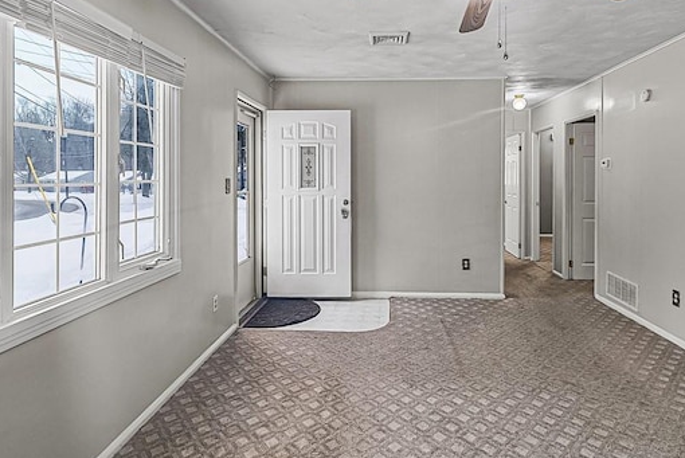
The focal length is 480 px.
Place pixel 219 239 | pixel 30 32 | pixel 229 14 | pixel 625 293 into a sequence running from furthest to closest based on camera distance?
pixel 625 293 → pixel 219 239 → pixel 229 14 → pixel 30 32

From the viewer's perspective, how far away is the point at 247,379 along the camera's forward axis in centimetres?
316

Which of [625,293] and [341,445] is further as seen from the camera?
[625,293]

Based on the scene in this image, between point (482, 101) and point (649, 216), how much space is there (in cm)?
194

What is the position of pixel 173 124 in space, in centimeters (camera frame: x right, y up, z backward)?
(-100, 62, -288)

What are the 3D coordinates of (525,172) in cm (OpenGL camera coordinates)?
(283, 87, -738)

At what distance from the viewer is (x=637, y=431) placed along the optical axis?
2.44m

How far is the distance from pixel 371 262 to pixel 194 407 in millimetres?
2814

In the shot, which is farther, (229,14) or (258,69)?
(258,69)

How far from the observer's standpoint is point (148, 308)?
2.62m

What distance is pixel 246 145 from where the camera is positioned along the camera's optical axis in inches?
196

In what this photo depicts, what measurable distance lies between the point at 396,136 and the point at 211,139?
227 centimetres

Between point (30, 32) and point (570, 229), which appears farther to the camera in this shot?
point (570, 229)

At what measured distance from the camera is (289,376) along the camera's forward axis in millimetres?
3191

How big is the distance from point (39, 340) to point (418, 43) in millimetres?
3179

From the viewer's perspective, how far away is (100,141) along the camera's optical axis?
7.42 feet

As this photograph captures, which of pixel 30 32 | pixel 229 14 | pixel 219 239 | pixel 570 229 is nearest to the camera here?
pixel 30 32

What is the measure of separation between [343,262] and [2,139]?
3675mm

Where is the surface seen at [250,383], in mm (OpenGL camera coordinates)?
(-576, -966, -3097)

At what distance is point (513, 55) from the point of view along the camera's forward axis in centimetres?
413

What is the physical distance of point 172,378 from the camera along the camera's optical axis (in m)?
2.94

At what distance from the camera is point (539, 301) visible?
5022 mm

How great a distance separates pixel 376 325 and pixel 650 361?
207cm
